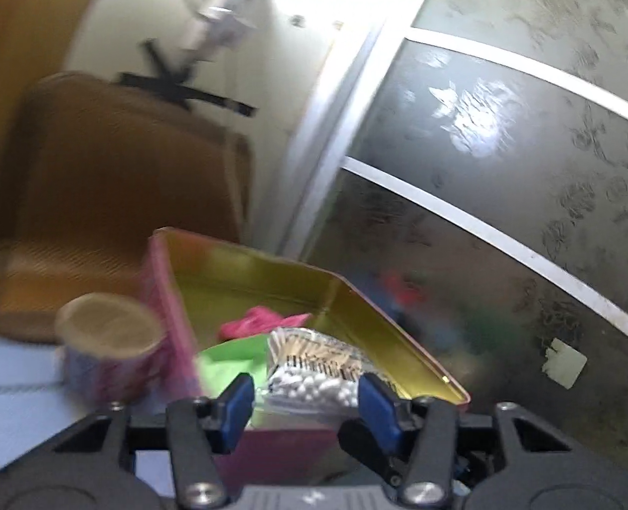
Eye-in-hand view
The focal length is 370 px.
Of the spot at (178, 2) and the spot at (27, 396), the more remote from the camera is the spot at (178, 2).
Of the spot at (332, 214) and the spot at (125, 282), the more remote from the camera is the spot at (332, 214).
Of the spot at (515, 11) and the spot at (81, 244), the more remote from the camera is the spot at (515, 11).
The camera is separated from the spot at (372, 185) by 24 inches.
